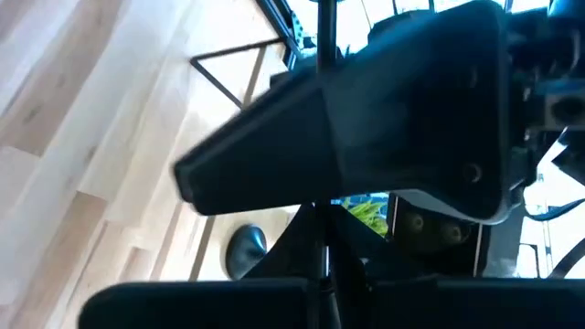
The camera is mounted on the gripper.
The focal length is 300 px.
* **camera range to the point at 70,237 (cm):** 33
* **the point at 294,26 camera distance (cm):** 73
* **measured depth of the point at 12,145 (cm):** 28
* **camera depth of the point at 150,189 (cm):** 41
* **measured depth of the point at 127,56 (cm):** 38
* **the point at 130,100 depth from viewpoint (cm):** 38
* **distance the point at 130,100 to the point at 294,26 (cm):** 48
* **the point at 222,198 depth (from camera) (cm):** 7
